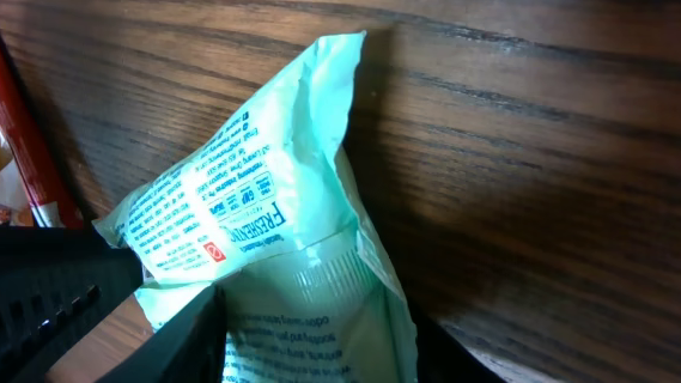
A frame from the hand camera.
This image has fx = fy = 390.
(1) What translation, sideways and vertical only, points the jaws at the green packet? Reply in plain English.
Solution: Lining up the fingers on the green packet means moving them 1.3 cm to the left and 2.5 cm up.
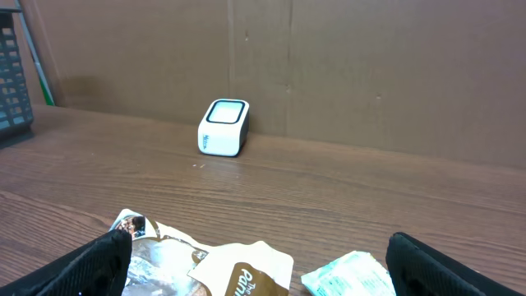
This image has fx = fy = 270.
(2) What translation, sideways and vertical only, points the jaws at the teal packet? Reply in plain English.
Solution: Lining up the fingers on the teal packet means moving them 9.2 cm to the right and 15.4 cm down.
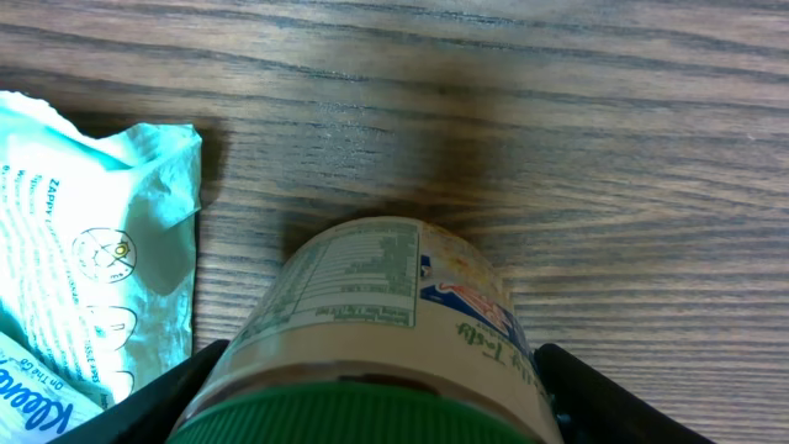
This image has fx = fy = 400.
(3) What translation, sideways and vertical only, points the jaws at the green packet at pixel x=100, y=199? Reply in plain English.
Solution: Lining up the fingers on the green packet at pixel x=100, y=199 means moving them 5.7 cm to the left and 4.2 cm up.
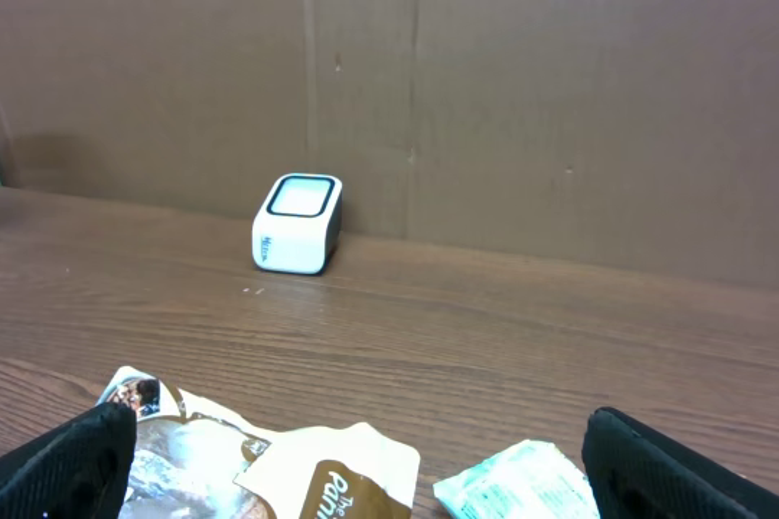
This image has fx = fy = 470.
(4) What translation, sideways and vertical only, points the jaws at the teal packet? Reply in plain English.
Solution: Lining up the fingers on the teal packet means moving them 9.3 cm to the right and 15.4 cm down.
